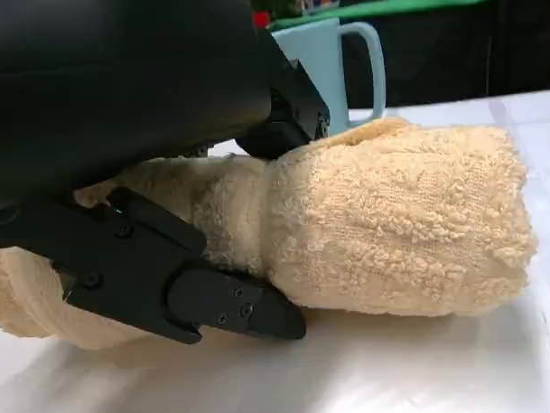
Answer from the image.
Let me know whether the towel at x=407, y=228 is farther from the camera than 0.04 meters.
yes
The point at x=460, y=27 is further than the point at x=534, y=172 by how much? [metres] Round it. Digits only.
0.44
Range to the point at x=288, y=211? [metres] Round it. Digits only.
0.11
